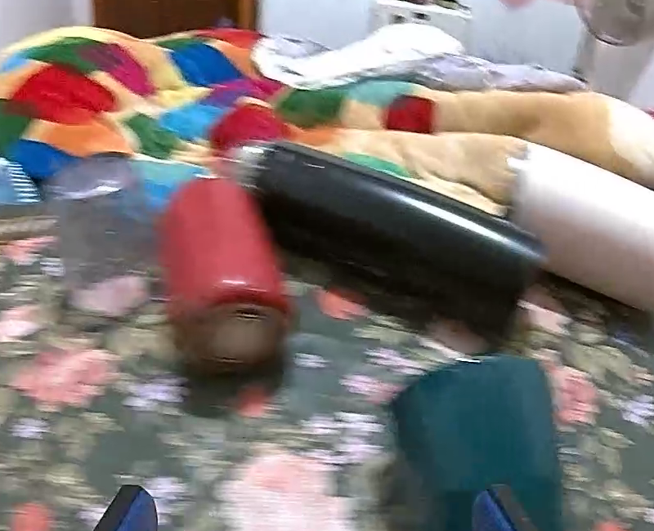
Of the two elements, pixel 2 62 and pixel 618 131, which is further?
pixel 2 62

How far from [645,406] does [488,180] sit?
42.8 cm

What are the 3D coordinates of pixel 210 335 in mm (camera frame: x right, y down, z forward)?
(-53, 31, 225)

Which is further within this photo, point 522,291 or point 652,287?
point 652,287

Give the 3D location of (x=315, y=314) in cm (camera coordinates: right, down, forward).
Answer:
(-0.6, 2.8, 29.1)

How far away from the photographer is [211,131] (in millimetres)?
718

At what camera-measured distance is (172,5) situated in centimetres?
236.3

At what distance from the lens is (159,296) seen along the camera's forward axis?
0.30 m

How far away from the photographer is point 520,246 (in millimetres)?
259

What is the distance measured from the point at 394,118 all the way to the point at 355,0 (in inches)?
57.45

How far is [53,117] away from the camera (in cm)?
60.4

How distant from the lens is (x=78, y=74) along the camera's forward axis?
2.252ft

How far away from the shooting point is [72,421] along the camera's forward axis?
0.732 ft

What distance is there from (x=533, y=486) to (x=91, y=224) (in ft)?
0.82

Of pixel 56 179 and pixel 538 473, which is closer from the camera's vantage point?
pixel 538 473

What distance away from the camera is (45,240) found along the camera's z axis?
1.149ft

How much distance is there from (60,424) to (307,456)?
128 millimetres

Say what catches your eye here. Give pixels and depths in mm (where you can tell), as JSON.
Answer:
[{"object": "dark teal cup", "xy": [479, 457], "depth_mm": 160}, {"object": "clear cup", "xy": [95, 188]}]
